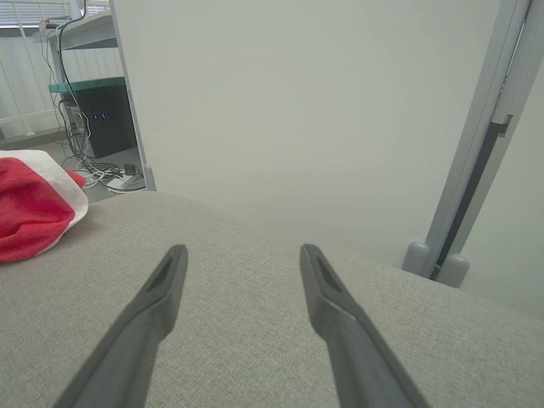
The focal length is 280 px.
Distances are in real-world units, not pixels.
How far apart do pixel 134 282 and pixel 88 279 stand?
0.188 ft

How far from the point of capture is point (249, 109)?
0.74m

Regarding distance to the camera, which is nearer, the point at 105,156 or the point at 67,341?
the point at 67,341

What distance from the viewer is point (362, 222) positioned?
0.68m

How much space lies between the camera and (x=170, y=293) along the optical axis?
0.257 ft

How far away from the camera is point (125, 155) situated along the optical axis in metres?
1.94

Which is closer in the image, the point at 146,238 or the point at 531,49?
the point at 146,238

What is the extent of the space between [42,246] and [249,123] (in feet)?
1.82

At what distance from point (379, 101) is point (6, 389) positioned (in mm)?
665

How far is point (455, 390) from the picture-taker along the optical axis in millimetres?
206

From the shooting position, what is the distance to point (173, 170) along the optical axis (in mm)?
1008

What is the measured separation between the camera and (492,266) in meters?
0.56

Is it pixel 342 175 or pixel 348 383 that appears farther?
pixel 342 175

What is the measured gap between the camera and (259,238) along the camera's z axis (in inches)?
15.73

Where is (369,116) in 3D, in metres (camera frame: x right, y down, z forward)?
(0.191, -0.172, 0.594)

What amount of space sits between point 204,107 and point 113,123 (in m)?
1.50

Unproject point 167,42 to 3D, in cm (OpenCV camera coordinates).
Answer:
(-29.9, -46.0, 79.8)

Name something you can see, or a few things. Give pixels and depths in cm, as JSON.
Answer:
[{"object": "garment", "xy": [9, 210], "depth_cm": 31.0}]
